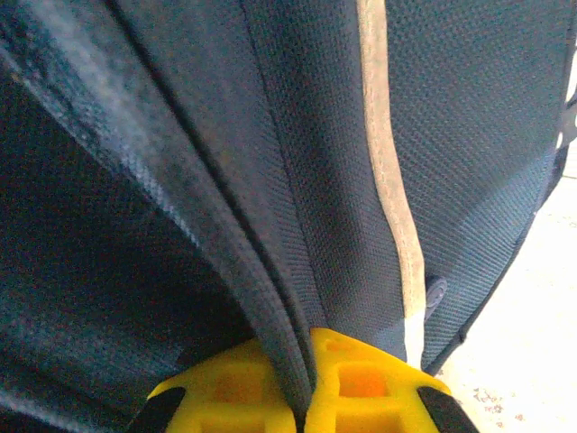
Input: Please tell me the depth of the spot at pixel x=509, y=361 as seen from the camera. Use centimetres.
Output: around 58.3 centimetres
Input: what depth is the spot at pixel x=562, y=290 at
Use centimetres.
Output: around 58.9 centimetres
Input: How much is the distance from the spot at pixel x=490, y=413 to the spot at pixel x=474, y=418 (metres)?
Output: around 0.026 metres
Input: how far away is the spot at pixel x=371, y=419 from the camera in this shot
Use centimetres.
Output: around 5.8 centimetres
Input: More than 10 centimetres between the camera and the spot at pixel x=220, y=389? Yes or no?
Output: no
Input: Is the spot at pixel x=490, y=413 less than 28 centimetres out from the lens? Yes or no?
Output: no
